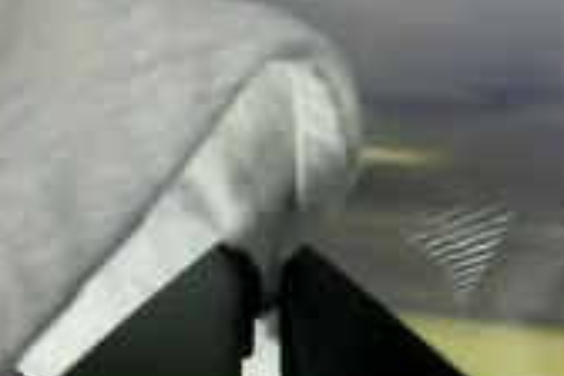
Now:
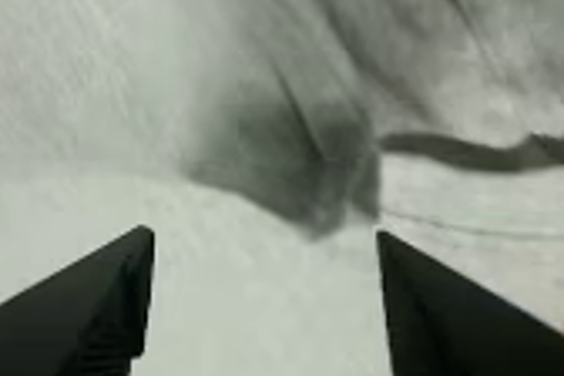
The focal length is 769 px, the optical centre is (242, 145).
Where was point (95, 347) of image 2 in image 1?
on the gripper
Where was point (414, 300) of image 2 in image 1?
on the gripper
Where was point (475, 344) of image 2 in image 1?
on the gripper
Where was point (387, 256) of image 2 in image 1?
on the gripper
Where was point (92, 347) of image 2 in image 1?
on the gripper
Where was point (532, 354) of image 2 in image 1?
on the gripper
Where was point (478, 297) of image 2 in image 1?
on the gripper
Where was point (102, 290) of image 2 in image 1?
on the gripper
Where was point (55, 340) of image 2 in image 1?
on the gripper
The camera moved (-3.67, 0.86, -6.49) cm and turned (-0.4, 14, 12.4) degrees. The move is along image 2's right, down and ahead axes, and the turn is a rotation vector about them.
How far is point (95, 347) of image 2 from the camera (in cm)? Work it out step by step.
Match in image 1: it moves with the camera, so can't triangulate
Depth by eye ≈ 12.8 cm
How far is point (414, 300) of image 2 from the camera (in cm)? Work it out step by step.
Match in image 1: it moves with the camera, so can't triangulate
Depth by eye ≈ 13.6 cm
